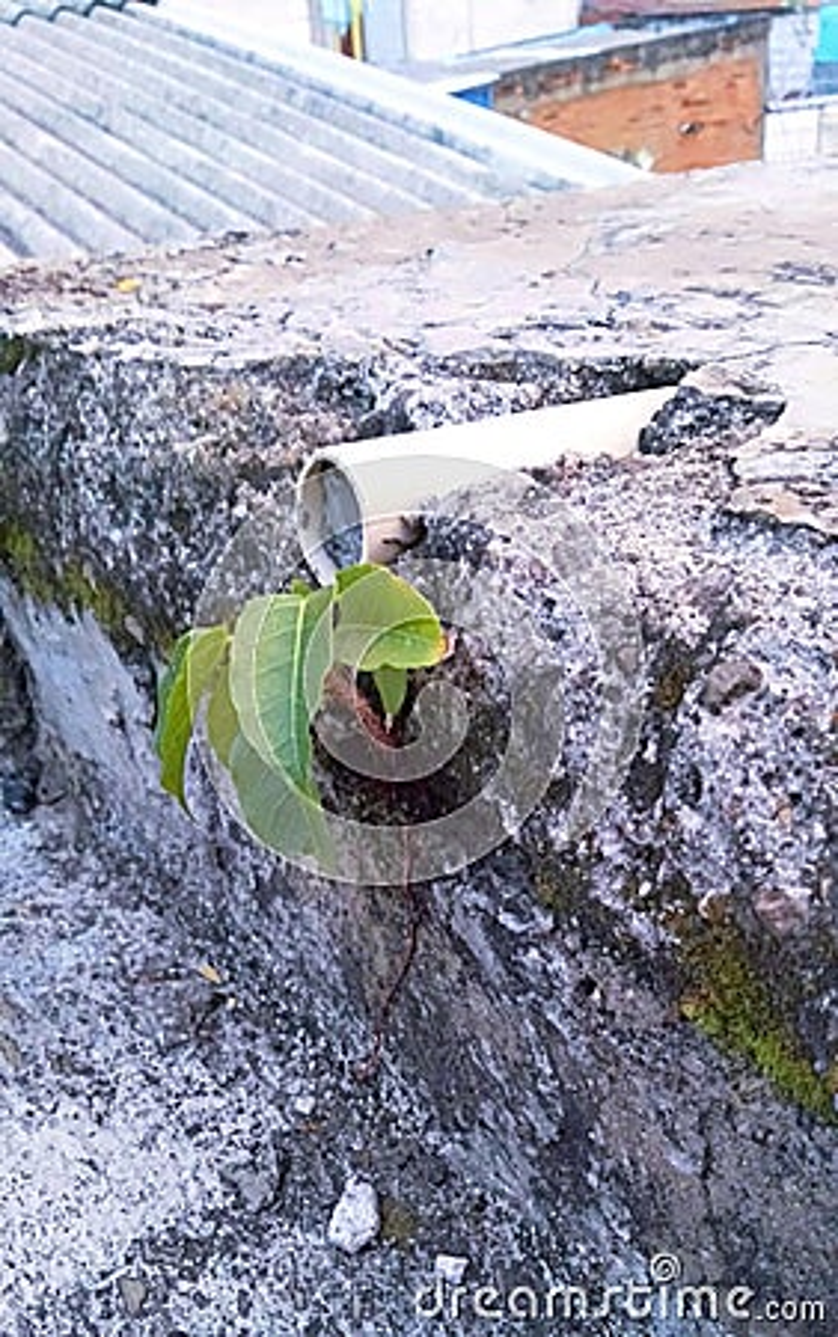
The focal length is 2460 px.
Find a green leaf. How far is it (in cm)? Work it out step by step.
Location: (280, 675)
Edge pixels: (277, 768), (286, 595)
Span in pixels = √((286 − 277)² + (768 − 595)²) = 173 px
Physical span ≈ 6.5 cm
Distance = focal length × physical span / span in pixels = 2460 × 6.5 / 173 = 92.4 cm
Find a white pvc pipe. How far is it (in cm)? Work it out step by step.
Location: (441, 464)
Edge pixels: (298, 524), (673, 390)
Span in pixels = √((673 − 298)² + (524 − 390)²) = 398 px
Physical span ≈ 16.3 cm
Distance = focal length × physical span / span in pixels = 2460 × 16.3 / 398 = 100.7 cm
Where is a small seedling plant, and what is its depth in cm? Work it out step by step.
Location: (289, 690)
Edge pixels: (179, 800), (399, 577)
Span in pixels = √((399 − 179)² + (800 − 577)²) = 313 px
Physical span ≈ 11.9 cm
Distance = focal length × physical span / span in pixels = 2460 × 11.9 / 313 = 93.5 cm
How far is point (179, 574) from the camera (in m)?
1.177
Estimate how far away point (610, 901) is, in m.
0.904
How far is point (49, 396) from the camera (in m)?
1.281
